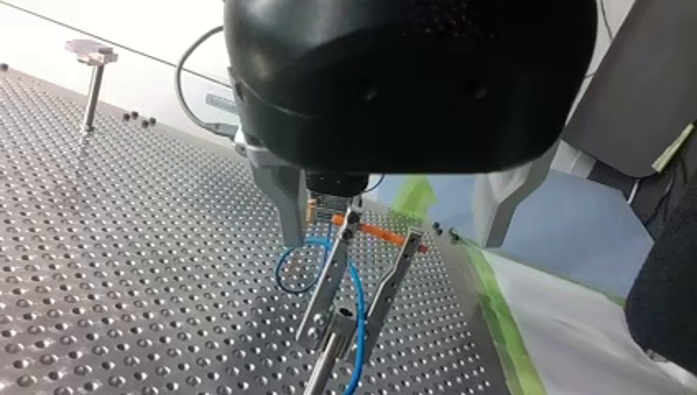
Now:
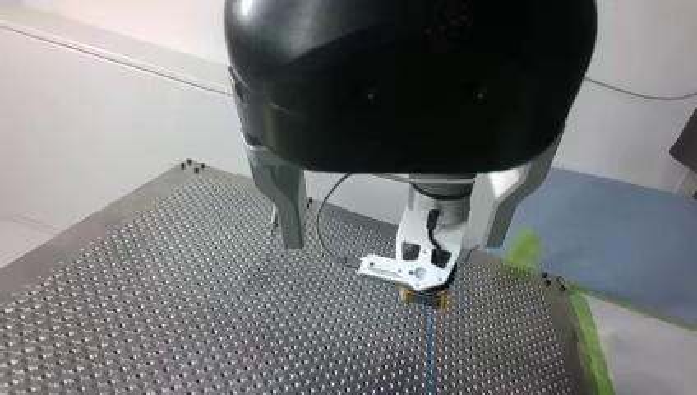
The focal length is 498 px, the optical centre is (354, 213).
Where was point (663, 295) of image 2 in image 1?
[560, 258]
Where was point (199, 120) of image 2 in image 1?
[36, 59]
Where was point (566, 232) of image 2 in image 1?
[460, 196]
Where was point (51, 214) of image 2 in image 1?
out of view
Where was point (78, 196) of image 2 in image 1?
out of view
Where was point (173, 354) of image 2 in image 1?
out of view
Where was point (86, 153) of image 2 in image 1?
out of view
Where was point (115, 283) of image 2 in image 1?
out of view
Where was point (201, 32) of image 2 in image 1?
out of view
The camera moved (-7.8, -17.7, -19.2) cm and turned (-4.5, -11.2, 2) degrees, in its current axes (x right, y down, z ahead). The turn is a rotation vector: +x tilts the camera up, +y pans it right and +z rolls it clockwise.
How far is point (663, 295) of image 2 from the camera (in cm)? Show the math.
Match in image 1: (560, 258)
Lens distortion: small
Corrected for the turn = (560, 258) rotated by (4.5, 11.2, -2) degrees = (686, 212)
Shift in y = 212 − 295 = -83 px
Pixels from centre = 212 − 213 = -1 px
Depth = (focal length × move down − pixels from centre × move ahead) / shift = (498 × (-17.7) − (-1) × (-19.2)) / (-83) = (-8814.6 − 19.2) / (-83) = -8833.8 / (-83) = 106.4 cm
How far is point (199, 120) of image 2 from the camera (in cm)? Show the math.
Match in image 1: (36, 59)
Lens distortion: small
Corrected for the turn = (36, 59) rotated by (4.5, 11.2, -2) degrees = (148, 41)
Shift in y = 41 − 120 = -79 px
Pixels from centre = 41 − 213 = -172 px
Depth = (focal length × move down − pixels from centre × move ahead) / shift = (498 × (-17.7) − (-172) × (-19.2)) / (-79) = (-8814.6 − 3302.4) / (-79) = -12117 / (-79) = 153.4 cm
